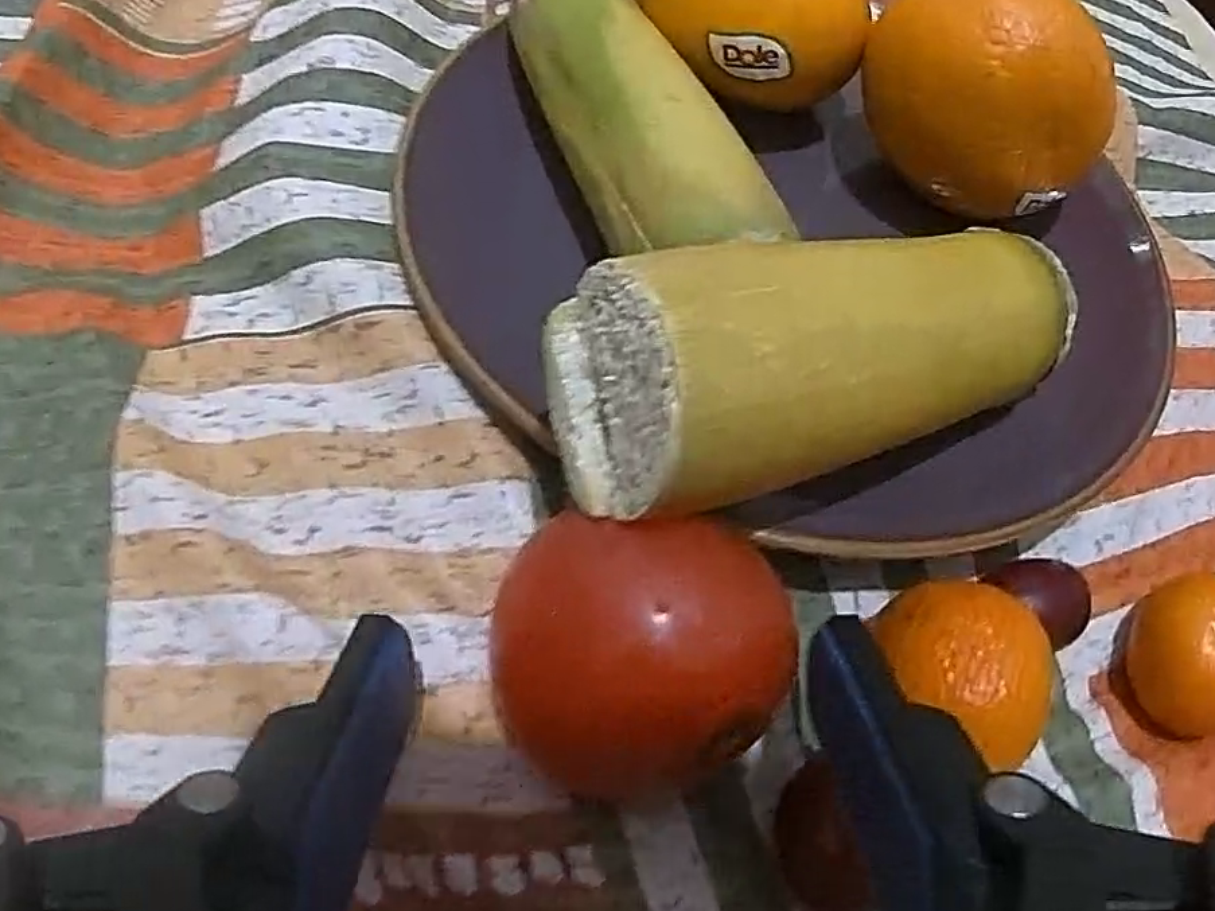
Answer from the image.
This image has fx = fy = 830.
Which would survive longer if the image were gradually cropped from the left: the small orange fruit seen at (965, 649) or the red tomato seen at (645, 649)?
(1) the small orange fruit
(2) the red tomato
Answer: 1
If crop_x is updated from the red tomato seen at (645, 649)'s center x to the small orange fruit seen at (965, 649)'s center x, does the crop move toward the left or right?
(1) right
(2) left
Answer: 1
